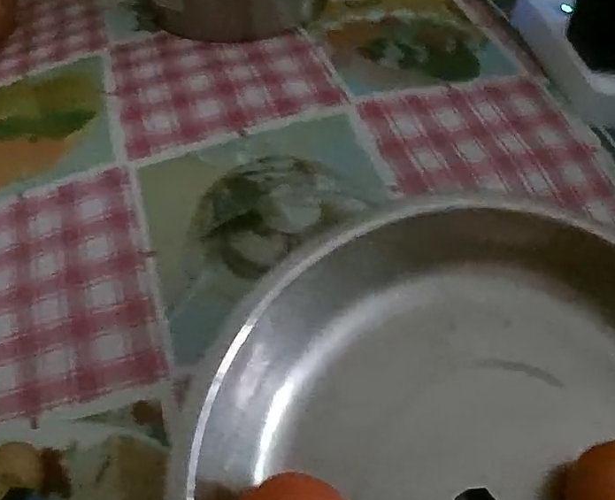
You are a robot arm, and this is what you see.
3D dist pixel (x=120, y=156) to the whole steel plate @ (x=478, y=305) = 0.20 meters.
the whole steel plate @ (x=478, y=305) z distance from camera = 0.23 meters.
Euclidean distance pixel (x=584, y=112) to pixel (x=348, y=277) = 0.20 meters.
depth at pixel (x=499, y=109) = 0.30 meters.
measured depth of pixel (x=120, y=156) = 0.28 meters.
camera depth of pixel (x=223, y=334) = 0.19 meters.
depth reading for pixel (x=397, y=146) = 0.28 meters.
